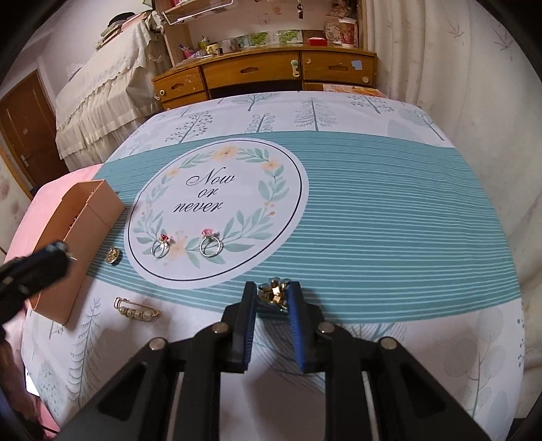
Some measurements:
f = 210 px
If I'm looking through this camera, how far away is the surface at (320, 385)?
9.5cm
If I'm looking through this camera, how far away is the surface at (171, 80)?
81.0cm
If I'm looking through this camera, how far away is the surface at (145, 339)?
12.0cm
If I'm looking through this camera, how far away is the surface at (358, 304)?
12.0cm
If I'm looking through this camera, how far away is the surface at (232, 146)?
24.6cm
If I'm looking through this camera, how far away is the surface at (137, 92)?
82.7cm
